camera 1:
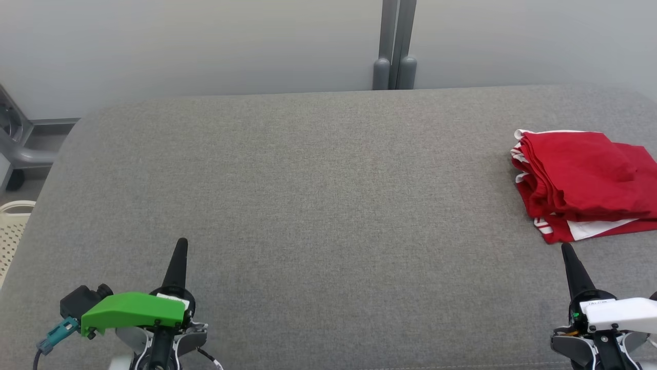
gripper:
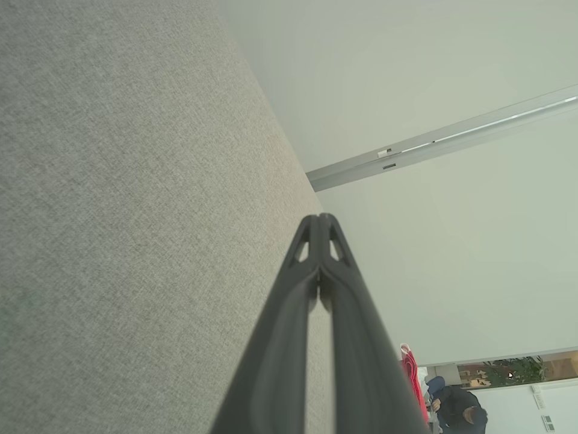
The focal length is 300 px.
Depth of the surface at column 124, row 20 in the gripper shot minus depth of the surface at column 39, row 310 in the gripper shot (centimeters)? around 7 cm
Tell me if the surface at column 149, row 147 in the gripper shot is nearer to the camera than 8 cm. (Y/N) N
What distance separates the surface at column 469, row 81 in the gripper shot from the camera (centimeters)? around 61 cm
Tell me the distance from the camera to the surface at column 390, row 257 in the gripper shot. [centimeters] around 95 cm
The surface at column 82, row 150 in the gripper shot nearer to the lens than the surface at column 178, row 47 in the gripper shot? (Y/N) Y
